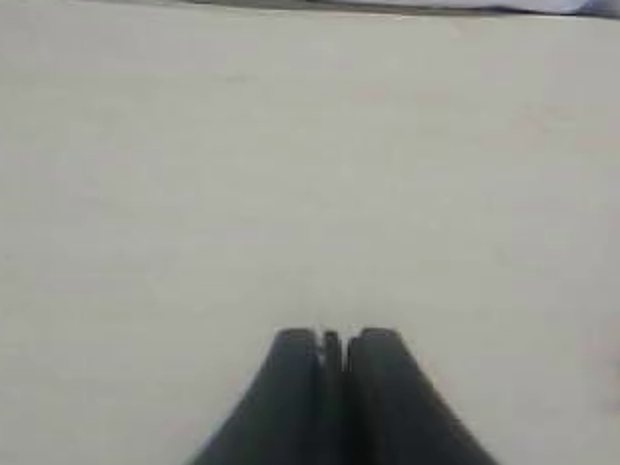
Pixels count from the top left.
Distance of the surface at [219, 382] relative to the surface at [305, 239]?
Between the surface at [305, 239] and the surface at [219, 382], the distance is 93 mm.
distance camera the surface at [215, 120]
In camera coordinates, the surface at [215, 120] has a depth of 510 mm.
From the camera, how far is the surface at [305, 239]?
Seen from the camera, the surface at [305, 239] lies at a depth of 434 mm.
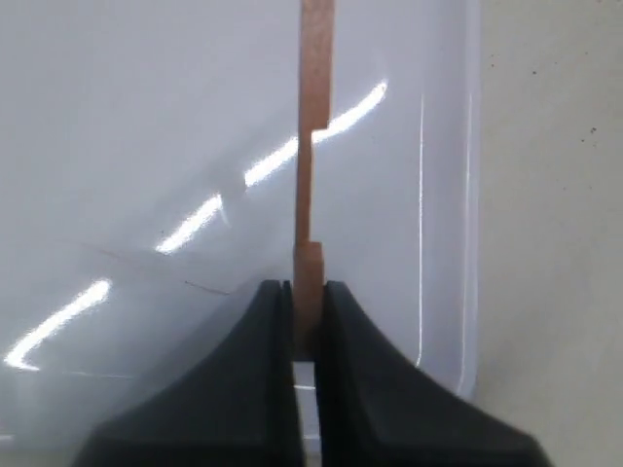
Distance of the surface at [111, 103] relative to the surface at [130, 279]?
Between the surface at [130, 279] and the surface at [111, 103], the distance is 59 mm.
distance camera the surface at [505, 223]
In camera coordinates, the surface at [505, 223] has a depth of 193 mm.
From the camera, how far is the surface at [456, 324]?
Seen from the camera, the surface at [456, 324] lies at a depth of 180 mm.
